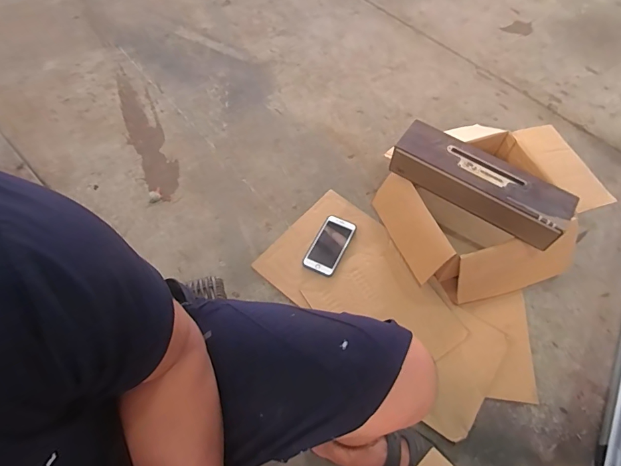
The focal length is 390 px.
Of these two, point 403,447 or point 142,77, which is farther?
point 142,77

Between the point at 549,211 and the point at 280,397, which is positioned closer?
the point at 280,397

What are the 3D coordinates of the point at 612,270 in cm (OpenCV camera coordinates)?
(75.9, 9.5, 92.6)

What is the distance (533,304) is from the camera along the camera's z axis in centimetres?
86.8

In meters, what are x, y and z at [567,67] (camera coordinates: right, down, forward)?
(0.905, -0.581, 1.308)

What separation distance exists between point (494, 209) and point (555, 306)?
0.31m

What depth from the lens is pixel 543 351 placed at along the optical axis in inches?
32.08

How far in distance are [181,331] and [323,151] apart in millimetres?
807

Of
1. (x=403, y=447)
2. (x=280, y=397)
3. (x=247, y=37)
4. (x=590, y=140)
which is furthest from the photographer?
(x=247, y=37)

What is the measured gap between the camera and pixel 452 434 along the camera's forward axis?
28.82 inches

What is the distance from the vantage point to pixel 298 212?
100.5 centimetres

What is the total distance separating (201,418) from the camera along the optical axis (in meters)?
0.38

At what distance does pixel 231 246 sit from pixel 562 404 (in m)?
0.81

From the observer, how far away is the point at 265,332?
39.1 centimetres

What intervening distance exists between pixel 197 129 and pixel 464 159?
762mm

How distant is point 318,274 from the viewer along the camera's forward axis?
2.968ft

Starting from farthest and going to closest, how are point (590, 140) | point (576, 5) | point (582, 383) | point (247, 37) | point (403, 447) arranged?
point (576, 5) → point (247, 37) → point (590, 140) → point (582, 383) → point (403, 447)

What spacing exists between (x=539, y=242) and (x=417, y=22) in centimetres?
102.3

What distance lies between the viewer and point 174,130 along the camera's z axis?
3.789 feet

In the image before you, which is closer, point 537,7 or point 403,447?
point 403,447

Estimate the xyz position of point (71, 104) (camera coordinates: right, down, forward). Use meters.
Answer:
(-0.725, -0.393, 1.216)

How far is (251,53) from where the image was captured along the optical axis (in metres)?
1.33

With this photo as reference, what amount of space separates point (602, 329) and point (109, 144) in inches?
53.70
